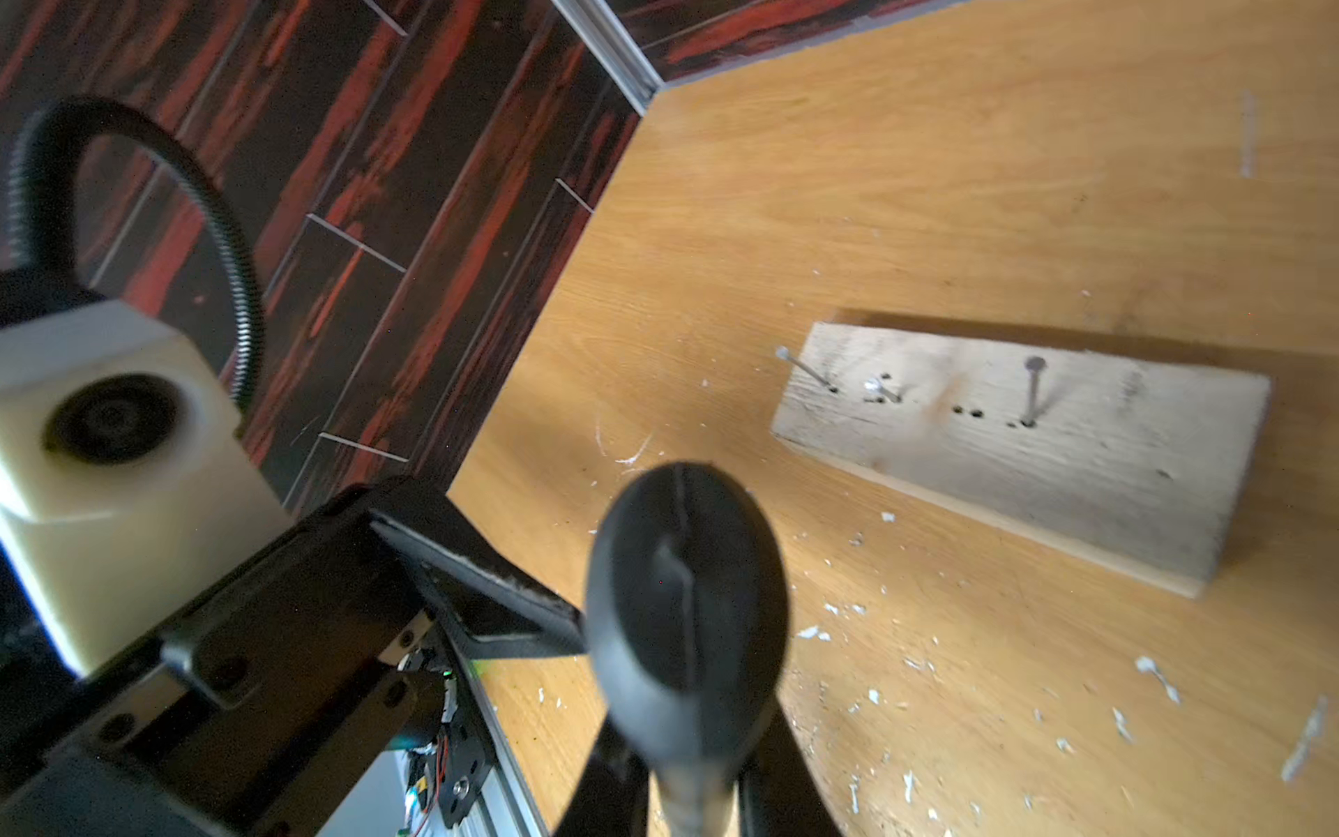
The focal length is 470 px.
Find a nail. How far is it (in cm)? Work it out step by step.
Location: (1034, 364)
Edges: (1024, 425), (1036, 356)
Size in pixels = √((1036 − 1024)² + (425 − 356)²) = 70 px
True size ≈ 3.1 cm
Depth = focal length × true size / size in pixels = 470 × 3.1 / 70 = 20.8 cm
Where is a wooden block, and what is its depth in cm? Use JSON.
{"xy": [1118, 483], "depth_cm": 19.2}
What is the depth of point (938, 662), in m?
0.241
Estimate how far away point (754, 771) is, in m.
0.066
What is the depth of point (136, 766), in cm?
9.4
